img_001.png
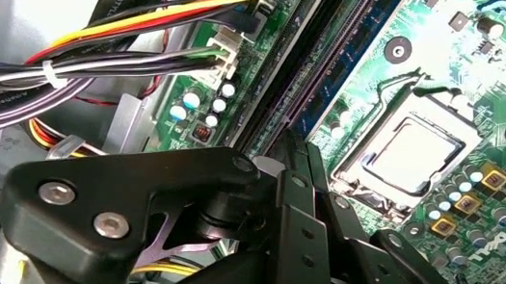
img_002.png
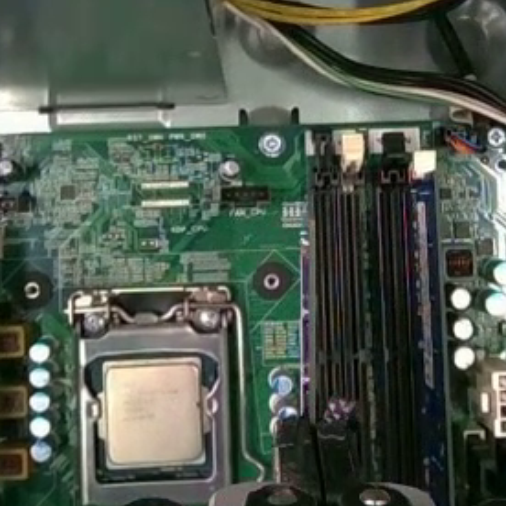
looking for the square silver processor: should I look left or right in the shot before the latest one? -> Right
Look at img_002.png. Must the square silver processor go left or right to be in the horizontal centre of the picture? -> Right
